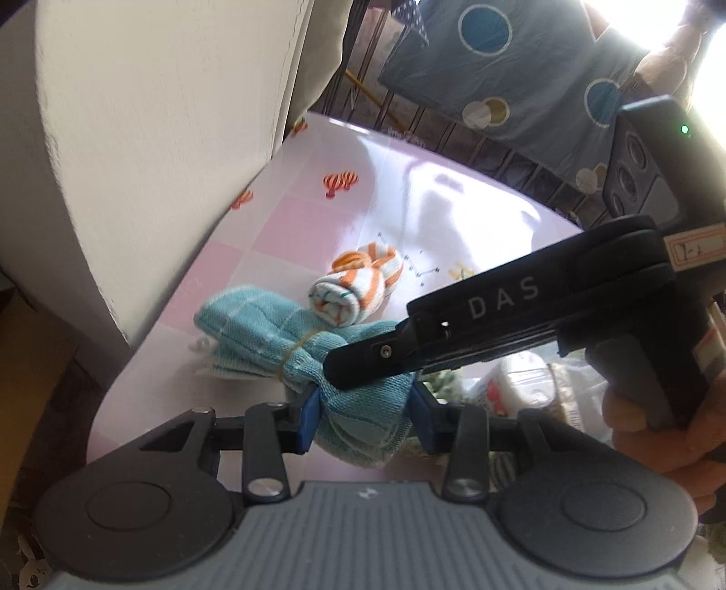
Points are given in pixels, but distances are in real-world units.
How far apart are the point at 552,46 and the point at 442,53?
1.513 ft

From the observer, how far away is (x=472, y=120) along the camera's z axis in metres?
1.239

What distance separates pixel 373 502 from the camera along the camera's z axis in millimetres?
56

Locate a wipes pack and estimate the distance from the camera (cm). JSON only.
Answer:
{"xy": [513, 393], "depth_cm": 21.1}

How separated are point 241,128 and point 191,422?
285mm

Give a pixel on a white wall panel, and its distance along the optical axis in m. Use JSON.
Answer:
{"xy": [159, 150], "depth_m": 0.171}

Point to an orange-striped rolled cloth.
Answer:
(359, 288)

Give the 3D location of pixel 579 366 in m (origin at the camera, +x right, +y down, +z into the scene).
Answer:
(0.177, 0.050, 0.242)

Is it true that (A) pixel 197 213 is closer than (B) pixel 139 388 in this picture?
No

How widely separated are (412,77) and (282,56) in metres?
1.149

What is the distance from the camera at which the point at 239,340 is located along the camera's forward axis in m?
0.180

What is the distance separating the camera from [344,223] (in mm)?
361

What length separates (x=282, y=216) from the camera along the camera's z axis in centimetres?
34.1

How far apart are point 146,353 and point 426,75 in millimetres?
1398

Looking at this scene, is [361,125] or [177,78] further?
[361,125]

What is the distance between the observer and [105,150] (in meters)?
0.121

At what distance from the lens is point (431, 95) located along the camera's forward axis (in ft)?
3.917

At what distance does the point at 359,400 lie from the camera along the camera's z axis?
0.430ft

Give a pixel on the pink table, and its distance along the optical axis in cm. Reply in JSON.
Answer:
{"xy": [291, 236], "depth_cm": 32.8}

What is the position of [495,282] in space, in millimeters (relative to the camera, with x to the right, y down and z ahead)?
(40, -8, 101)

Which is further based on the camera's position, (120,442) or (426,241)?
(426,241)
